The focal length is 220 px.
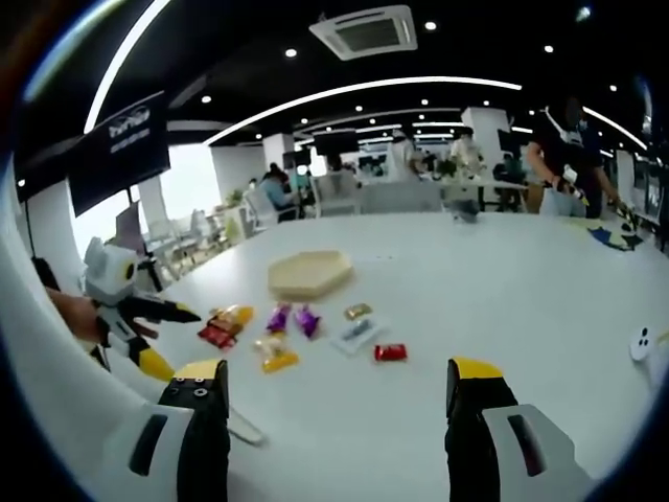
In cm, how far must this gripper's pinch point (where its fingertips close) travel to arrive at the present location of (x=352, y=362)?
16.8

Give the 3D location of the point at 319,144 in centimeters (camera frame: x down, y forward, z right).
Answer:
(-154.4, 270.9, -26.4)

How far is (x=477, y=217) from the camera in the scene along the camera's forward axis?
851 mm

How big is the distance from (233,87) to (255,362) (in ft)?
14.092

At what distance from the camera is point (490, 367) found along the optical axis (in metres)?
0.076

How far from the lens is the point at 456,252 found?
54.2 cm

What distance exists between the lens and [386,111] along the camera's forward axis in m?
4.761

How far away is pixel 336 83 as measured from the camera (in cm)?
319.8

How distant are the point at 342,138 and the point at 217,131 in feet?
12.313

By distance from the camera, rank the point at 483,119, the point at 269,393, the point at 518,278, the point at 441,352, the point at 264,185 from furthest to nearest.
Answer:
the point at 483,119 > the point at 264,185 > the point at 518,278 > the point at 441,352 > the point at 269,393

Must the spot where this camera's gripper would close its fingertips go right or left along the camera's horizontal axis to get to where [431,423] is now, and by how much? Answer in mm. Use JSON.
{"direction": "right", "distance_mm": 83}

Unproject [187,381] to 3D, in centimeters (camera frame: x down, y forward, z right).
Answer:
(5.0, 6.5, -6.2)

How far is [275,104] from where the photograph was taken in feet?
12.482

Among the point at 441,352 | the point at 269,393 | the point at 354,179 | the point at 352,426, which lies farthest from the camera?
the point at 354,179

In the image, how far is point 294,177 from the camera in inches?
157.51

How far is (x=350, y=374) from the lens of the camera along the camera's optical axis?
253 millimetres

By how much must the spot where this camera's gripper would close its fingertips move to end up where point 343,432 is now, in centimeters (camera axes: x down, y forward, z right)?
(12.4, 4.9, -0.7)

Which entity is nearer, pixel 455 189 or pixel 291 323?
pixel 291 323

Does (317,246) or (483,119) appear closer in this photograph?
(317,246)

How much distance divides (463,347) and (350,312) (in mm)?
197

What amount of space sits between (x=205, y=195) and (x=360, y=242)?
5359mm

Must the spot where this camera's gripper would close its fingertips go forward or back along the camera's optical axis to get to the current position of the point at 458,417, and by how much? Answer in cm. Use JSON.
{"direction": "back", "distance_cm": 7.0}

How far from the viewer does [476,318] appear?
0.977 ft

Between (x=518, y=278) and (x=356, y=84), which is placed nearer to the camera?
(x=518, y=278)

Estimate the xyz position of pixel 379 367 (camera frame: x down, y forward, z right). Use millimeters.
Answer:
(139, 257, 53)

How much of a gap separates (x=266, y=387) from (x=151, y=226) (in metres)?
4.583

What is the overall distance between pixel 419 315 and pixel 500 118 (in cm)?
608.4
